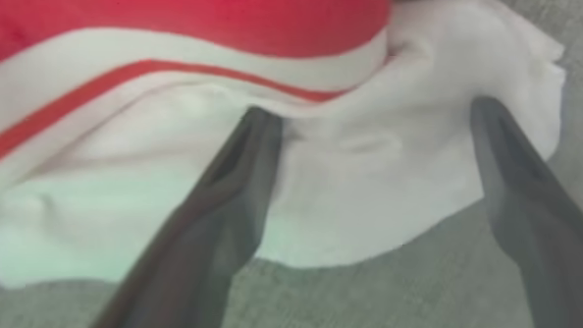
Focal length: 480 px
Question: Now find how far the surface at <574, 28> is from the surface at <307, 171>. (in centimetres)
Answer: 6.6 cm

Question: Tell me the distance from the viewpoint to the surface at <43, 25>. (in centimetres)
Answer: 9.2 cm

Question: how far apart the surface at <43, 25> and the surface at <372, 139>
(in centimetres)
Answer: 6.4 cm

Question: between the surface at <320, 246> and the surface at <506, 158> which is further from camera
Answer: the surface at <320, 246>

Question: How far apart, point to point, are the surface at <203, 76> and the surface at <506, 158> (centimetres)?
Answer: 6.0 cm

